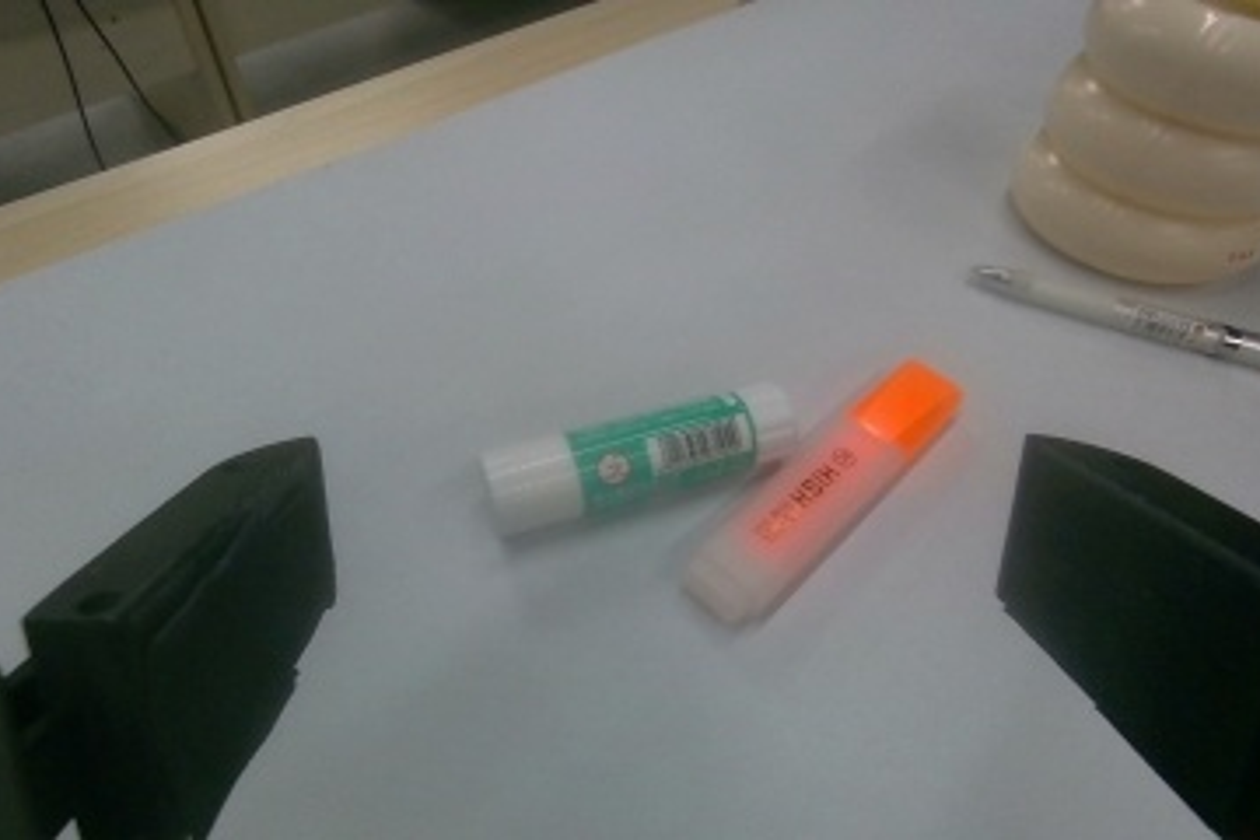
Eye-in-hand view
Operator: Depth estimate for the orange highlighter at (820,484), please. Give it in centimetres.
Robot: 22.8 centimetres
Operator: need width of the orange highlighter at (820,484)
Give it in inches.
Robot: 1.1 inches
